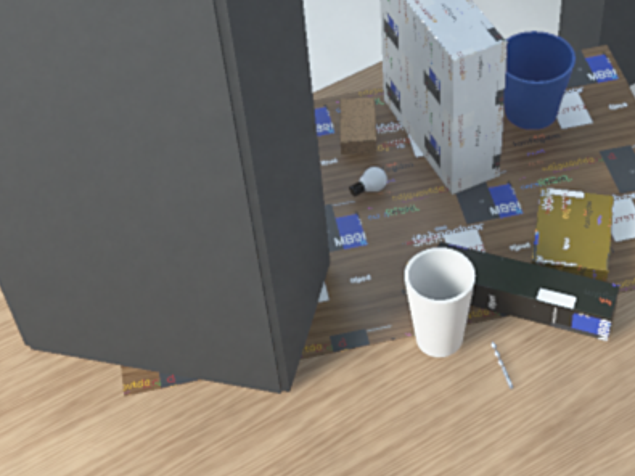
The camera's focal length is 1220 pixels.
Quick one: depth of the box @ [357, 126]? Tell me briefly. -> Approximately 1.41 m.
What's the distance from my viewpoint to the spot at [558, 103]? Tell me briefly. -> About 1.39 m.
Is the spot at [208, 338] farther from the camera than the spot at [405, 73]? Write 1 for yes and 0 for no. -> 0
